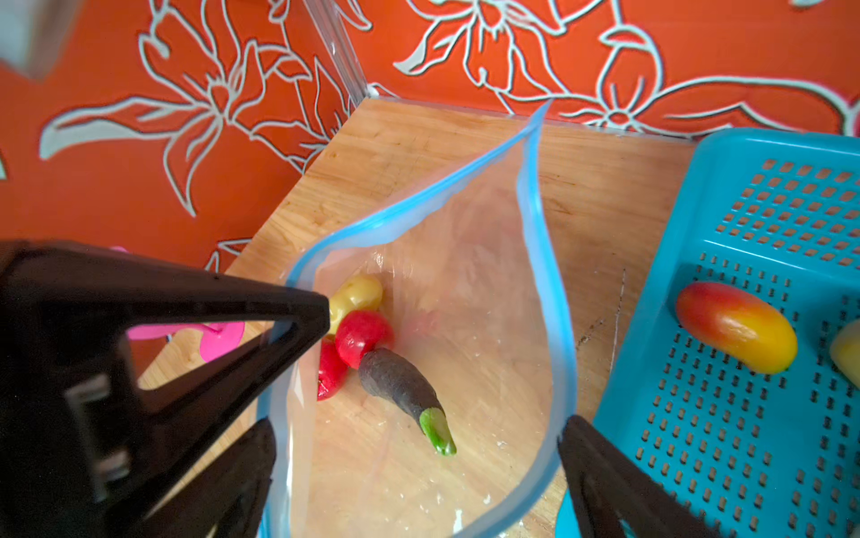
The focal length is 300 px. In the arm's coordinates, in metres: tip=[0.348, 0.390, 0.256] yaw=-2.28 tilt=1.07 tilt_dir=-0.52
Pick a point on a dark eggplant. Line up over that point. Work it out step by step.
Dark eggplant: at (395, 381)
Going straight down, the gripper lands at: (495, 455)
Offset right in the image: about -0.052 m
Offset up in the image: about 0.039 m
Image right, in the arm's axes = (cos(yaw), sin(yaw)) = (cos(-2.28), sin(-2.28)) = (-0.651, -0.759)
Image up, in the arm's axes = (-sin(yaw), cos(yaw)) = (0.759, -0.651)
Move = offset right * image right + offset up * image up = -0.052 * (-0.651, -0.759) + 0.039 * (0.759, -0.651) = (0.063, 0.014) m
New position = tip + move = (0.348, 0.390) + (0.063, 0.014) = (0.411, 0.404) m
Distance to move = sqrt(0.063^2 + 0.014^2) = 0.065 m
Already lined up (within 0.02 m)? 0.065 >= 0.02, so no
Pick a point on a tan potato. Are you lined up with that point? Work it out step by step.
Tan potato: at (355, 293)
Going straight down, the gripper lands at: (495, 455)
Offset right in the image: about -0.134 m
Offset up in the image: about 0.151 m
Image right, in the arm's axes = (cos(yaw), sin(yaw)) = (cos(-2.28), sin(-2.28)) = (-0.651, -0.759)
Image up, in the arm's axes = (-sin(yaw), cos(yaw)) = (0.759, -0.651)
Move = offset right * image right + offset up * image up = -0.134 * (-0.651, -0.759) + 0.151 * (0.759, -0.651) = (0.202, 0.003) m
New position = tip + move = (0.348, 0.390) + (0.202, 0.003) = (0.550, 0.393) m
Distance to move = sqrt(0.202^2 + 0.003^2) = 0.202 m
Lined up (within 0.02 m)? 0.202 >= 0.02, so no
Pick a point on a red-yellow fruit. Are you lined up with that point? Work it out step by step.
Red-yellow fruit: at (735, 326)
Going straight down, the gripper lands at: (495, 455)
Offset right in the image: about 0.207 m
Offset up in the image: about 0.080 m
Image right, in the arm's axes = (cos(yaw), sin(yaw)) = (cos(-2.28), sin(-2.28)) = (-0.651, -0.759)
Image up, in the arm's axes = (-sin(yaw), cos(yaw)) = (0.759, -0.651)
Move = offset right * image right + offset up * image up = 0.207 * (-0.651, -0.759) + 0.080 * (0.759, -0.651) = (-0.074, -0.209) m
New position = tip + move = (0.348, 0.390) + (-0.074, -0.209) = (0.274, 0.181) m
Distance to move = sqrt((-0.074)^2 + (-0.209)^2) = 0.222 m
Lined up (within 0.02 m)? 0.222 >= 0.02, so no
